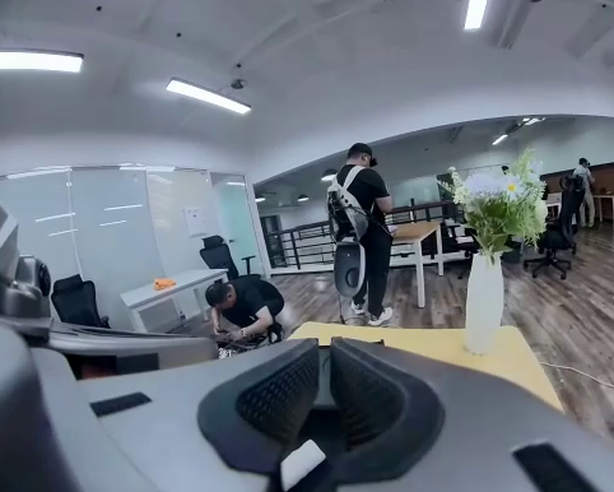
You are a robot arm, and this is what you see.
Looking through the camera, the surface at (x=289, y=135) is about 11.0 feet away.
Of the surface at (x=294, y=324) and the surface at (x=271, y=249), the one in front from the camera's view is the surface at (x=294, y=324).
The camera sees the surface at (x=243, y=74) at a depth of 7.6 feet.
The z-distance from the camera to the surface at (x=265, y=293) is 5.7 feet.
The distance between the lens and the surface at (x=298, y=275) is 12.6 feet.
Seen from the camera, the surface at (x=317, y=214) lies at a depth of 18.5 feet.
